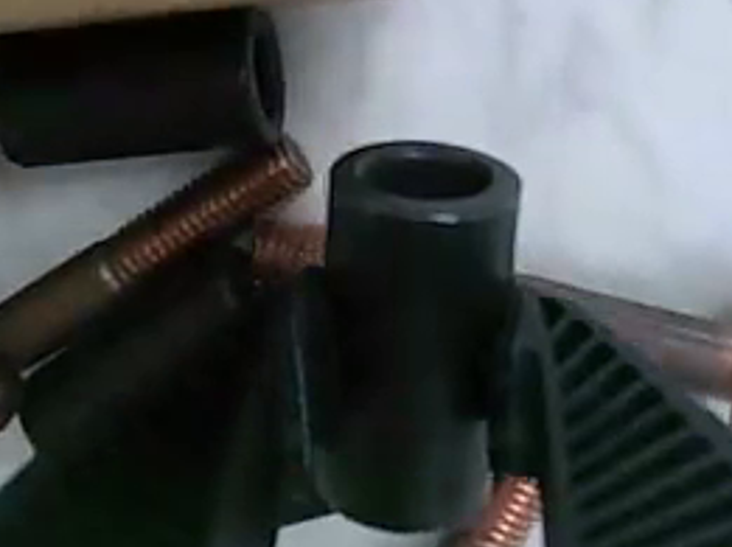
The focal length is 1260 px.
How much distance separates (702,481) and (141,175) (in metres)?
0.100

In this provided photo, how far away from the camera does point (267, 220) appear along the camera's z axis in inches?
6.59

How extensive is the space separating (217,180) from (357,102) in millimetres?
21

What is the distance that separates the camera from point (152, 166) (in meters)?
0.174

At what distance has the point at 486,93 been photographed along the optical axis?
163mm

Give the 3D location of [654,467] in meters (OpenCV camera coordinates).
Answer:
(0.022, 0.015, 0.099)

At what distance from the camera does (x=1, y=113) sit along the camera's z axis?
0.506 feet

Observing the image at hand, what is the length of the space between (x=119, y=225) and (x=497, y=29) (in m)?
0.059

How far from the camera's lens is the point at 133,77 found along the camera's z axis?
151 millimetres

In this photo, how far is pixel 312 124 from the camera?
0.551ft

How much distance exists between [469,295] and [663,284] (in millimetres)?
57

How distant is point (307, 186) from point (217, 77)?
0.88 inches

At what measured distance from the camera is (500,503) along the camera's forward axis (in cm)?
16.7

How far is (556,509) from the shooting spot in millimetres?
97

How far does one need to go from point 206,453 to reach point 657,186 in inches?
3.19

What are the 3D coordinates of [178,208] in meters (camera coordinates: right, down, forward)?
(-0.024, -0.008, 0.162)

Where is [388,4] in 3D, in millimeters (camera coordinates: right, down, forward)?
(3, -35, 162)

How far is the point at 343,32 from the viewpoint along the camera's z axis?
164 millimetres
